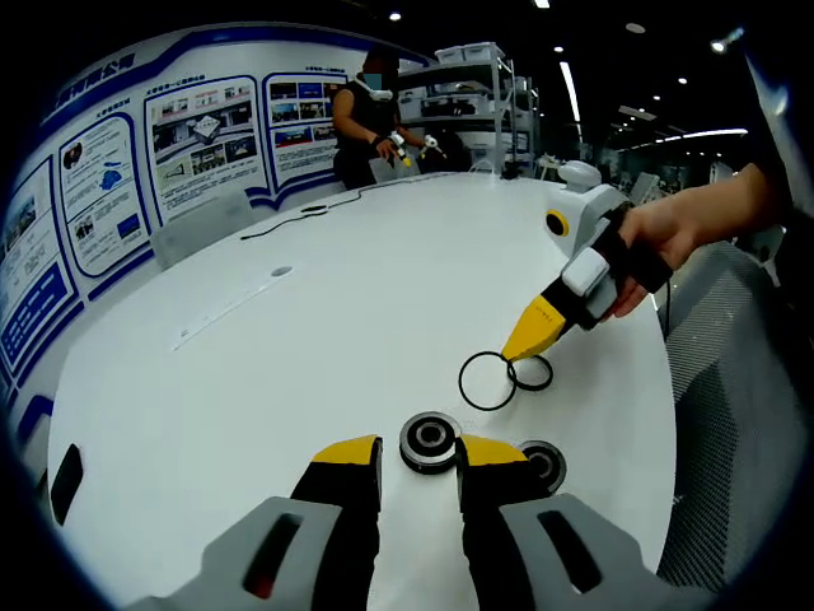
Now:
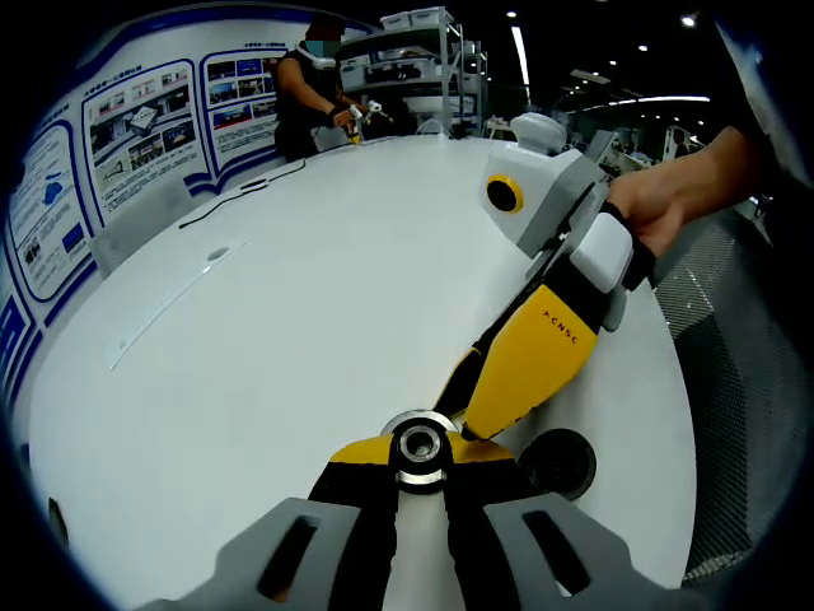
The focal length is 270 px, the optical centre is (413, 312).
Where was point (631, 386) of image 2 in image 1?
[620, 418]
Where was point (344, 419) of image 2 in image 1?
[376, 412]
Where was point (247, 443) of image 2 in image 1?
[295, 422]
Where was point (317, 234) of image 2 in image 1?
[371, 266]
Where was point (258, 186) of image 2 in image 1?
[319, 211]
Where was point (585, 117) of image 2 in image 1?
[633, 156]
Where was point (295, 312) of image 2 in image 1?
[348, 329]
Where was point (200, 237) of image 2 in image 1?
[261, 251]
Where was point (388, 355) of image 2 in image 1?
[418, 370]
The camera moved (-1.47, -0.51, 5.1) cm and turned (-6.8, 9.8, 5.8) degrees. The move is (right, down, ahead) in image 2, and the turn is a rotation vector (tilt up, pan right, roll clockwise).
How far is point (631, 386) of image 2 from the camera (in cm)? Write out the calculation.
Match in image 1: (620, 418)
Lens distortion: too large to triangulate
Estimated depth ≈ 14.7 cm
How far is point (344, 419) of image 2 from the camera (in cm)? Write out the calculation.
Match in image 1: (376, 412)
Lens distortion: too large to triangulate
Estimated depth ≈ 15.0 cm
